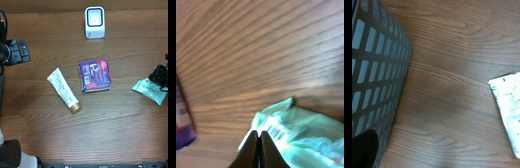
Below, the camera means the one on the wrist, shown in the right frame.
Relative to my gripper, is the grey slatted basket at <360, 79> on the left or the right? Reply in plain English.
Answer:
With the gripper as reference, the grey slatted basket at <360, 79> sits to the left.
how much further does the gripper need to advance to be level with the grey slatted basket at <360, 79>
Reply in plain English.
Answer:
To be level with the grey slatted basket at <360, 79>, the gripper must still advance 8.1 cm.
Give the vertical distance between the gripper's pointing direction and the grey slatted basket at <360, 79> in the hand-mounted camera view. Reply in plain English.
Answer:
Looking through the wrist camera, the vertical separation between the gripper's forward line and the grey slatted basket at <360, 79> is 0.3 cm up.
